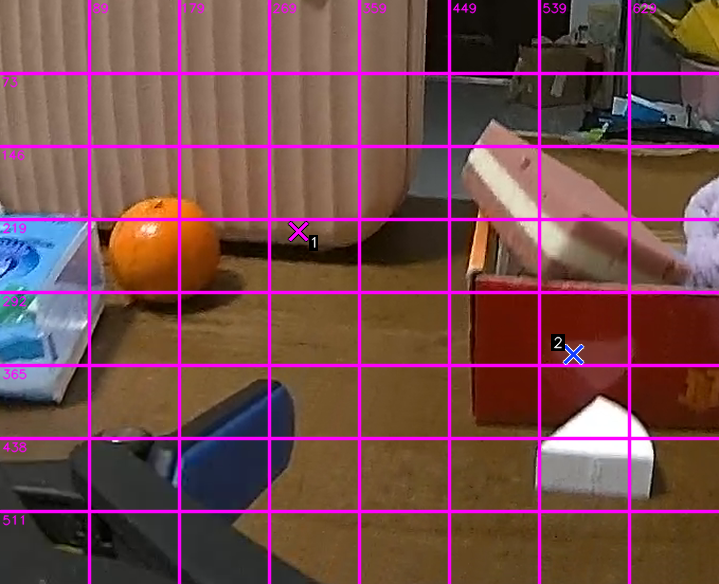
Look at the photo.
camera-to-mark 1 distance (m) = 0.487
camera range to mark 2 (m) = 0.311
